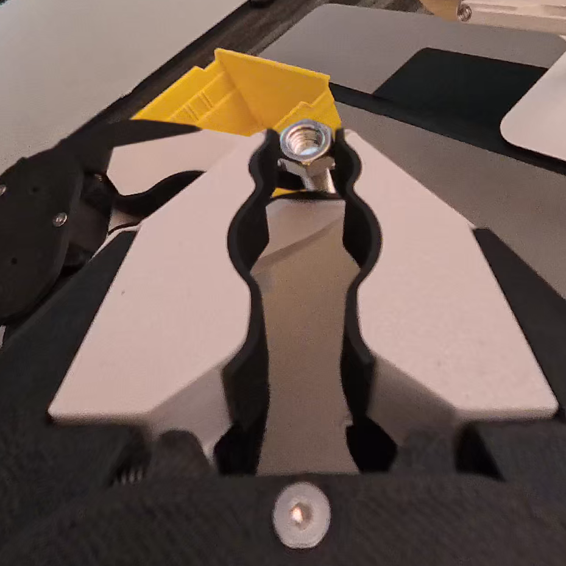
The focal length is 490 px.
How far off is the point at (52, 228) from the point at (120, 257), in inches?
4.7 inches.
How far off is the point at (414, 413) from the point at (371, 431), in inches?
10.9 inches.
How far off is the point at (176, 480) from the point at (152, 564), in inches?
0.3 inches.
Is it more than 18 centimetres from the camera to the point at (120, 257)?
No.
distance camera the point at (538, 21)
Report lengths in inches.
10.5 inches.
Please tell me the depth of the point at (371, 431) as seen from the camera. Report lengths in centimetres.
33.7 centimetres.
